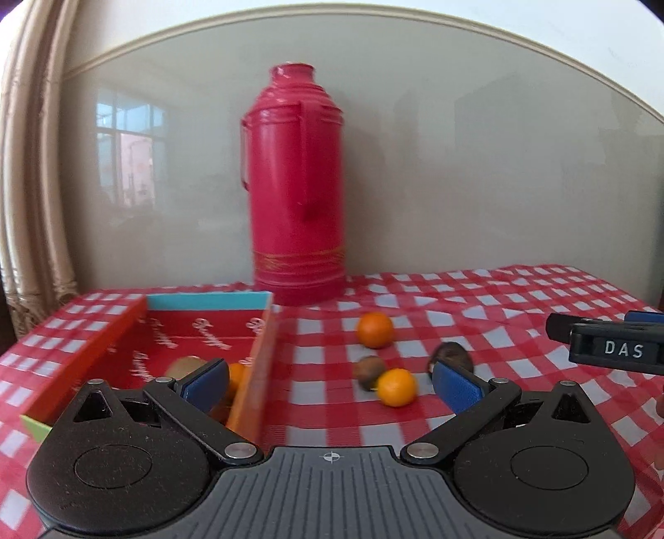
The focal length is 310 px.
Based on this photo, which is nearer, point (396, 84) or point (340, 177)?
point (340, 177)

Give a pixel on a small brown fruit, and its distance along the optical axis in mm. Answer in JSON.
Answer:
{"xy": [369, 369], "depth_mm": 253}

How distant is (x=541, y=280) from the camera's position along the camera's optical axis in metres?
0.503

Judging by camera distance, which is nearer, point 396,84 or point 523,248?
point 396,84

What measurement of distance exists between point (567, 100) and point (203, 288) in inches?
35.85

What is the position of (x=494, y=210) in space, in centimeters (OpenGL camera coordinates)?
(33.3, 15.6, -56.0)

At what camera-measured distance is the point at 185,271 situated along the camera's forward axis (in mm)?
567

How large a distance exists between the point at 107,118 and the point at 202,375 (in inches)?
26.35

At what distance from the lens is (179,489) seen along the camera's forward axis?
4.4cm

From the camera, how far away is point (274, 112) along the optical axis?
353 mm

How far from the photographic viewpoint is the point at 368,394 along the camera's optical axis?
0.841ft

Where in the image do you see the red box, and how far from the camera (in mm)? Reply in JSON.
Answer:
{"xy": [124, 332], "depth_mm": 277}

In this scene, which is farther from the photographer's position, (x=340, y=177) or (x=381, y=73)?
(x=381, y=73)

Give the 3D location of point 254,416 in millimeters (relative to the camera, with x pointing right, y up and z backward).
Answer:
(-56, -93, -203)

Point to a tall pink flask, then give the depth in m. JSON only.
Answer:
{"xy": [296, 187], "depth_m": 0.381}

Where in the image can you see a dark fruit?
(452, 357)

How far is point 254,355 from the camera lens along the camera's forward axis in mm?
218

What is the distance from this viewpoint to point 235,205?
1.755 ft

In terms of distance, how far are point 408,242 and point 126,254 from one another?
0.583m

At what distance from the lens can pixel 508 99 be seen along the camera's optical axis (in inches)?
18.98

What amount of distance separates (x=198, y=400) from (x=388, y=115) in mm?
551
